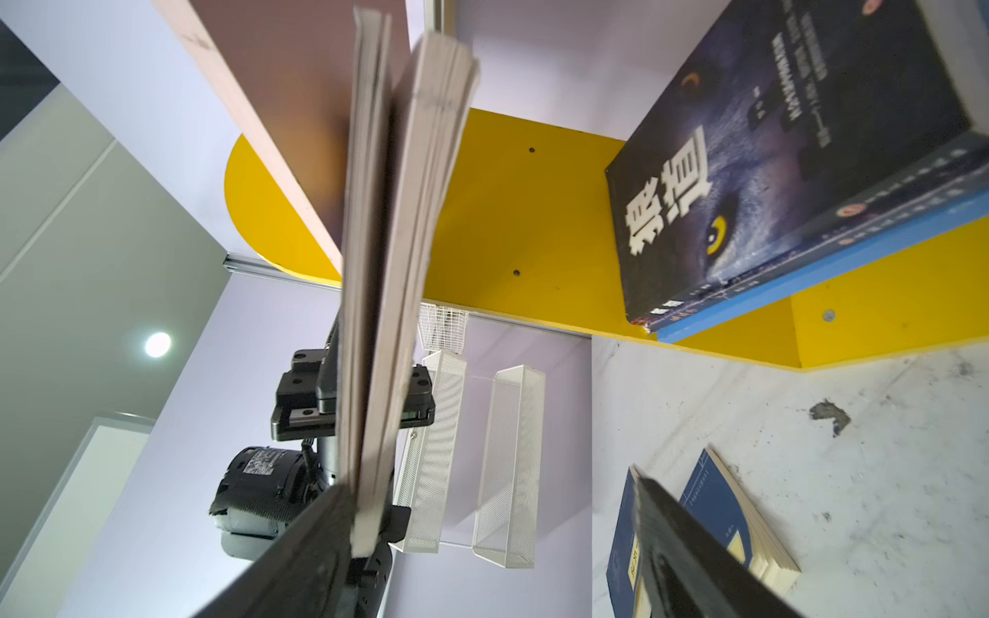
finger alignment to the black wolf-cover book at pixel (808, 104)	14.1 cm right / 9.1 cm up
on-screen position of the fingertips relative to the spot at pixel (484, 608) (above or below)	above
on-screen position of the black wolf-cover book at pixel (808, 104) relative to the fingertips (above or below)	above
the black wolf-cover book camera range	15.0 cm
